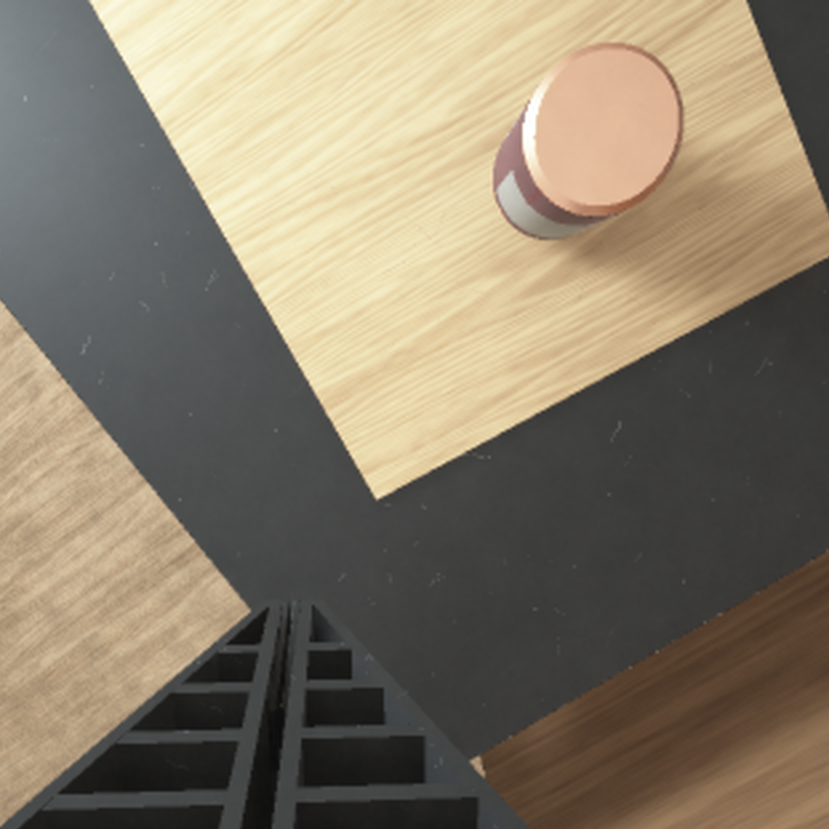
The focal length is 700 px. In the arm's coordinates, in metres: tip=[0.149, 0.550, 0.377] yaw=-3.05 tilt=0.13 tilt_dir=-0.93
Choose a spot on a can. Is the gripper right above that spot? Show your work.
Can: pixel (590, 142)
Spot straight below the gripper: (361, 411)
Offset right in the image ≈ 0.113 m
Offset up in the image ≈ 0.136 m
Image right, in the arm's axes = (cos(yaw), sin(yaw)) = (cos(-3.05), sin(-3.05)) = (-0.996, -0.091)
Image up, in the arm's axes = (-sin(yaw), cos(yaw)) = (0.091, -0.996)
Move = offset right * image right + offset up * image up = 0.113 * (-0.996, -0.091) + 0.136 * (0.091, -0.996) = (-0.100, -0.146) m
Target = tip + move = (0.149, 0.550) + (-0.100, -0.146) = (0.049, 0.404) m
Distance to move = sqrt((-0.100)^2 + (-0.146)^2) = 0.177 m
Lined up (within 0.02 m)? 0.177 >= 0.02, so no
